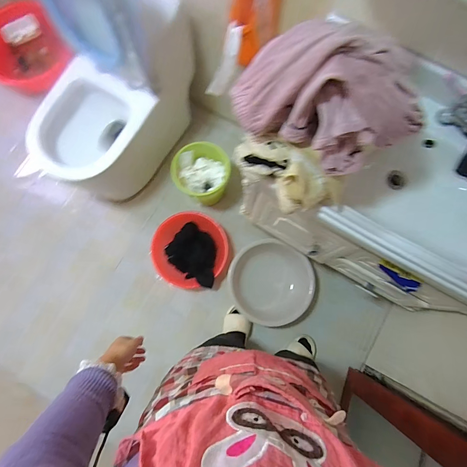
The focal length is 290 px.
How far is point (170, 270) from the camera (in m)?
1.307
